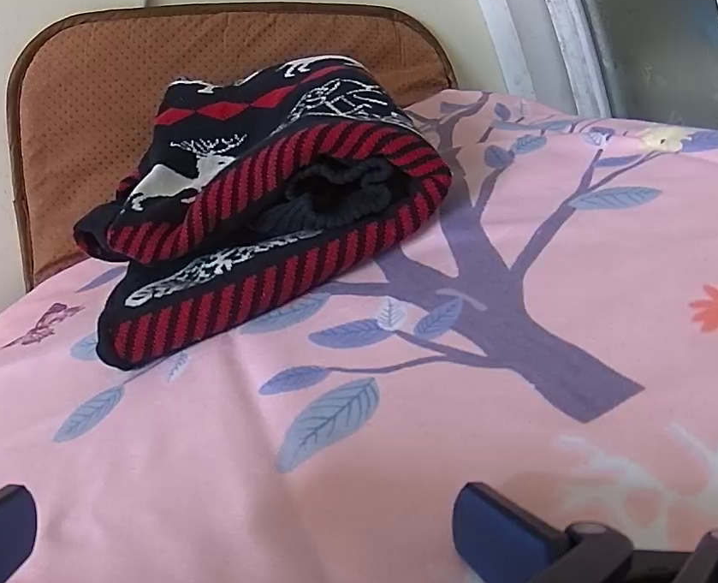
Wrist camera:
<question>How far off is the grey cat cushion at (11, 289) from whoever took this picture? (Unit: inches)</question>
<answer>Not in frame</answer>
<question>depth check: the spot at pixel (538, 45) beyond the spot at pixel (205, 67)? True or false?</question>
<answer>True</answer>
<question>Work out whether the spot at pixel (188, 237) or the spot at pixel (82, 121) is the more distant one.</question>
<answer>The spot at pixel (82, 121)</answer>
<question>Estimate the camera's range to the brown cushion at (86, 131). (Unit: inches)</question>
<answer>15.5 inches</answer>
